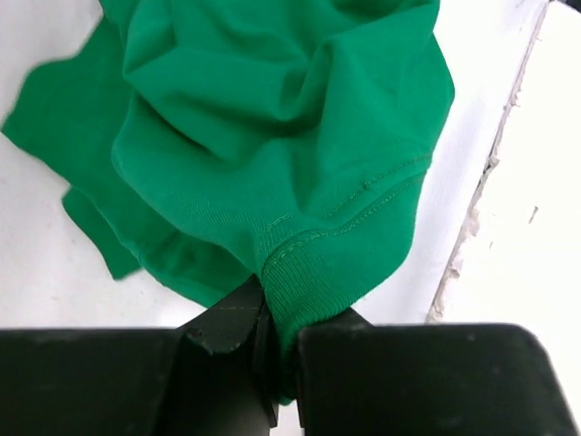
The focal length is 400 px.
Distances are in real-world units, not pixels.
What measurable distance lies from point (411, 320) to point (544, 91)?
0.22 m

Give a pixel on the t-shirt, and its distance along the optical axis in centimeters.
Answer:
(279, 99), 22.0 centimeters

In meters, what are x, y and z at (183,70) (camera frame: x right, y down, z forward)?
(-0.064, -0.088, 0.236)

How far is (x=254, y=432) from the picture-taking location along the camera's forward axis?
75 millimetres

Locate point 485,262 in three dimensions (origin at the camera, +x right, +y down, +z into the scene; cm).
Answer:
(16.5, 3.8, 32.7)

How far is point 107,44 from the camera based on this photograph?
27.7cm

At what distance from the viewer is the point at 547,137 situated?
1.072ft

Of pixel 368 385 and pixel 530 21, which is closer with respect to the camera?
pixel 368 385

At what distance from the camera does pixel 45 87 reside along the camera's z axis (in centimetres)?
27.5

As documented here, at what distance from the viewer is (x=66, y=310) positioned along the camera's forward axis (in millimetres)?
292

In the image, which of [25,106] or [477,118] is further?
[477,118]

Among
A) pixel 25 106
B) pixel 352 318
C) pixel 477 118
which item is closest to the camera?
pixel 352 318

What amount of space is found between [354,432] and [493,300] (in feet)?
1.15

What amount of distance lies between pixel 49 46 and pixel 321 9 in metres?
0.19

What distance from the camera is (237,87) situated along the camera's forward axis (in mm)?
227

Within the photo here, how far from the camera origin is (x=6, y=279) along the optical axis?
28.5 centimetres

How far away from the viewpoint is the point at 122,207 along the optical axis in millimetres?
281

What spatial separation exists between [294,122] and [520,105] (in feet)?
0.73
